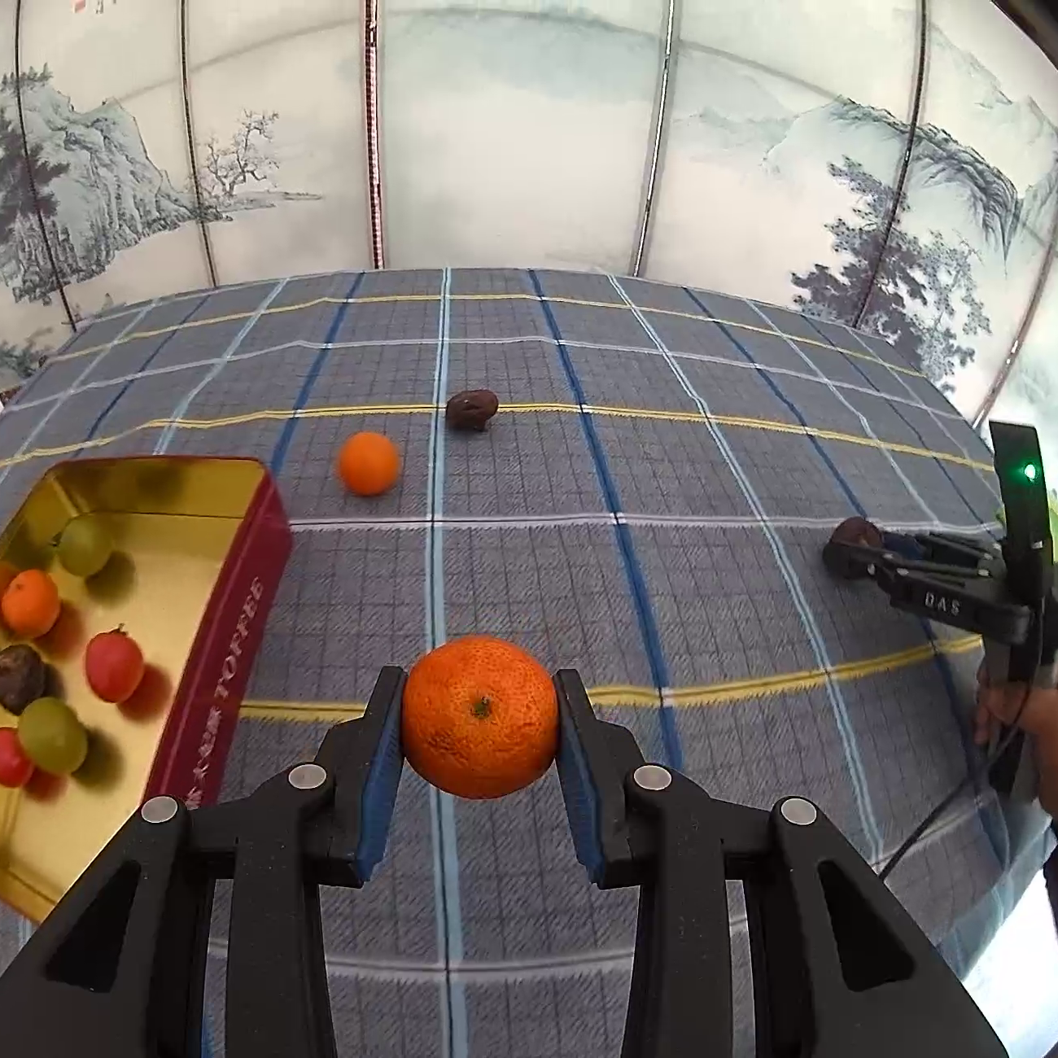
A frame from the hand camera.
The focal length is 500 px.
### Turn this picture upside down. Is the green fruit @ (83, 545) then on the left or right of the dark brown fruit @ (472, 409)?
Right.

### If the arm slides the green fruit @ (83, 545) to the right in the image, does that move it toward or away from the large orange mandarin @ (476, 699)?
Toward.

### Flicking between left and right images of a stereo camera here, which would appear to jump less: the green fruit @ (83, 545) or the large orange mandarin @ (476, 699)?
The green fruit.

